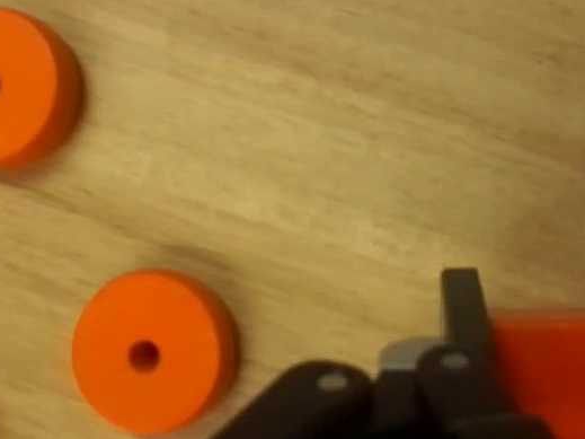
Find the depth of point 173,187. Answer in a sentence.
The estimated depth of point 173,187 from the camera is 202 millimetres.
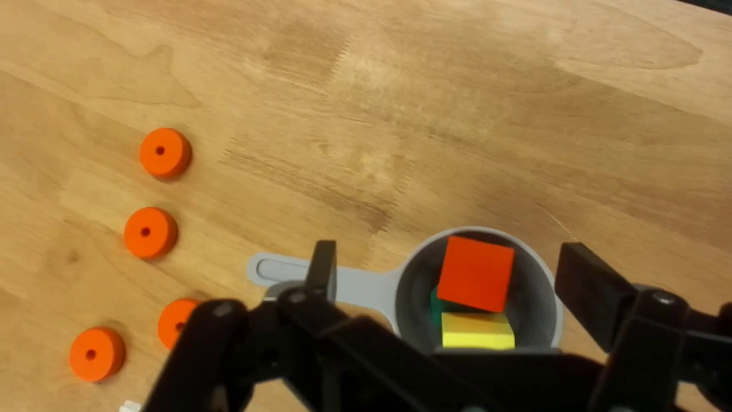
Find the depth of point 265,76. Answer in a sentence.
The estimated depth of point 265,76 from the camera is 317 millimetres.
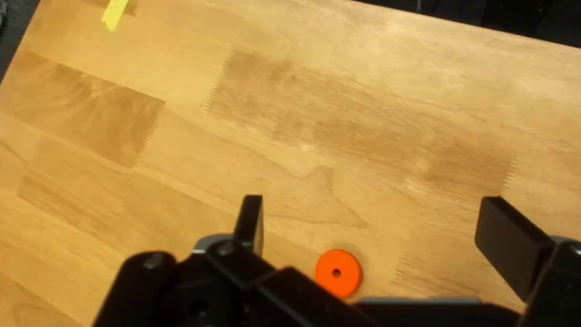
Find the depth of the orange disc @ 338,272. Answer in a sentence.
The estimated depth of the orange disc @ 338,272 from the camera is 322 millimetres.
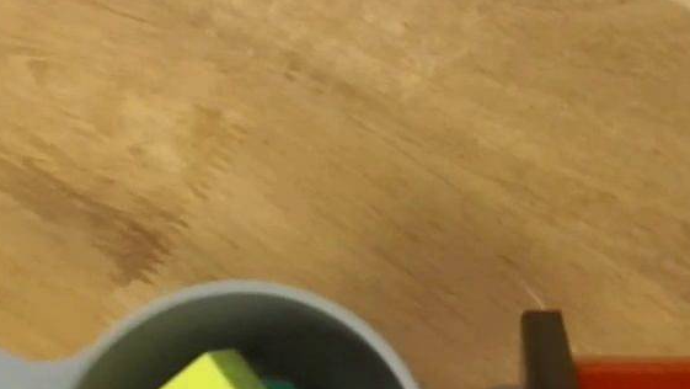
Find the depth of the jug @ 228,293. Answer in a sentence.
The estimated depth of the jug @ 228,293 from the camera is 202 millimetres.
